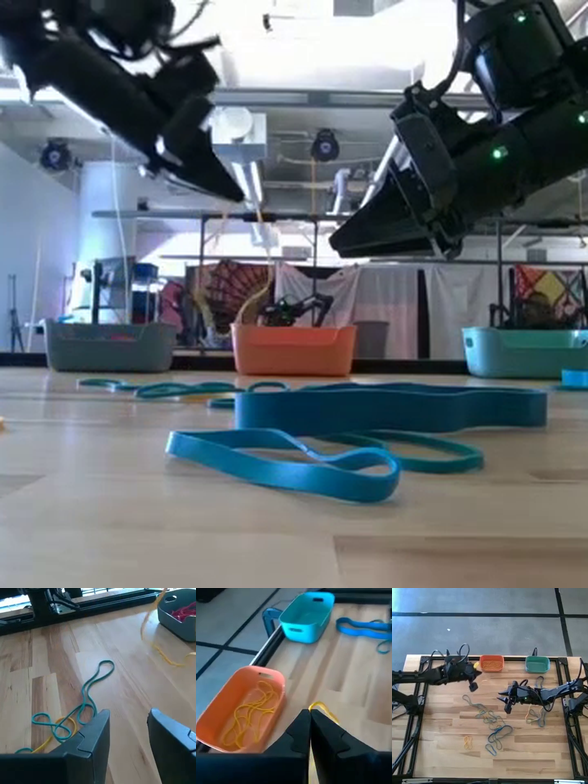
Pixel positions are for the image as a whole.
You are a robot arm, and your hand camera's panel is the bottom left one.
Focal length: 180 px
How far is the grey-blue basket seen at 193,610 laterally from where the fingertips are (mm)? 166 millimeters to the right.
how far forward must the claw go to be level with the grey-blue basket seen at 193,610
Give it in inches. About 13.2 inches.
